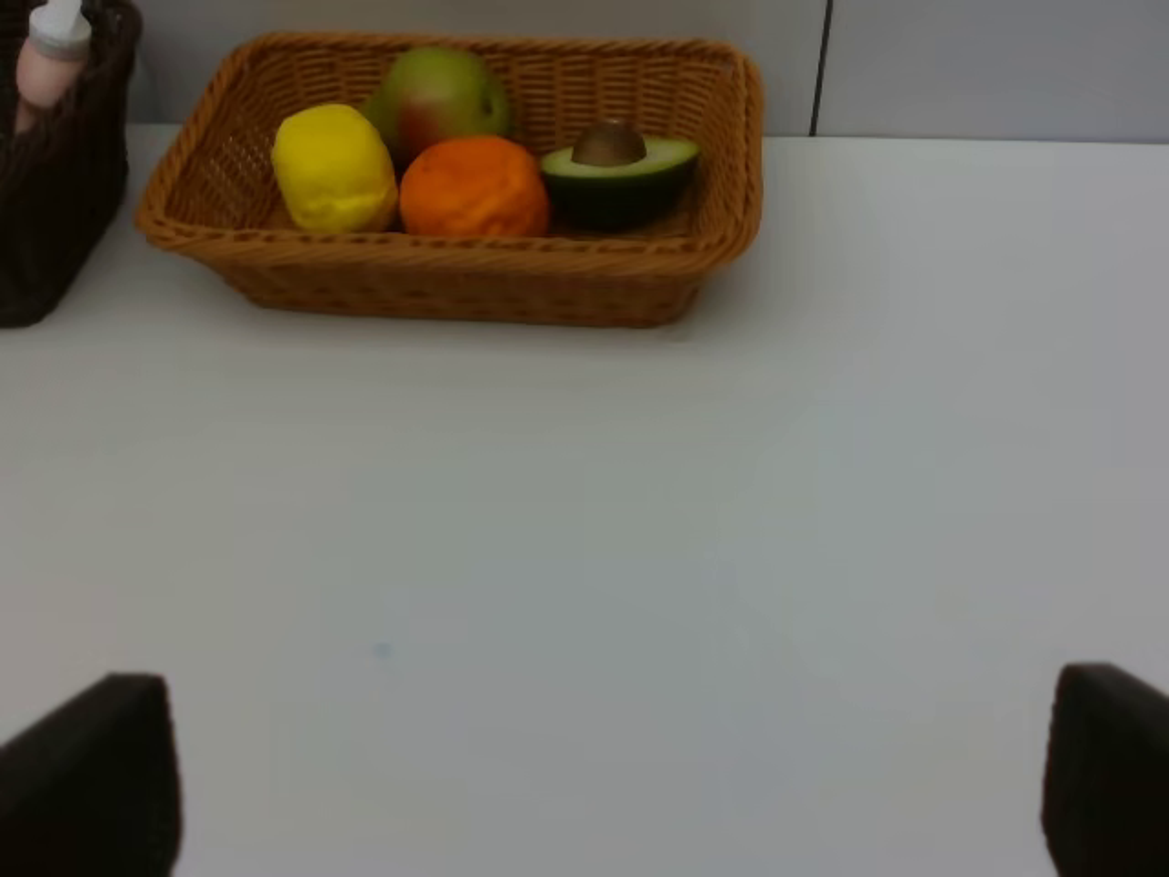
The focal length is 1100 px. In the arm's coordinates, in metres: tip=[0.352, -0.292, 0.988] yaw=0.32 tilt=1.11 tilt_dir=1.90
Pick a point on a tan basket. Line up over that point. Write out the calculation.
Tan basket: at (459, 282)
Where the gripper would land: below the picture
Offset right in the picture: about -0.066 m
Offset up in the picture: about 0.354 m
Picture right, in the arm's axes = (cos(yaw), sin(yaw)) = (cos(0.32), sin(0.32)) = (0.949, 0.315)
Picture up, in the arm's axes = (-sin(yaw), cos(yaw)) = (-0.315, 0.949)
Move = offset right * picture right + offset up * picture up = -0.066 * (0.949, 0.315) + 0.354 * (-0.315, 0.949) = (-0.174, 0.315) m
Target = tip + move = (0.352, -0.292) + (-0.174, 0.315) = (0.178, 0.023) m
Distance to move = sqrt((-0.174)^2 + 0.315^2) = 0.360 m
Lined up to begin with (within 0.02 m)? 0.360 >= 0.02, so no
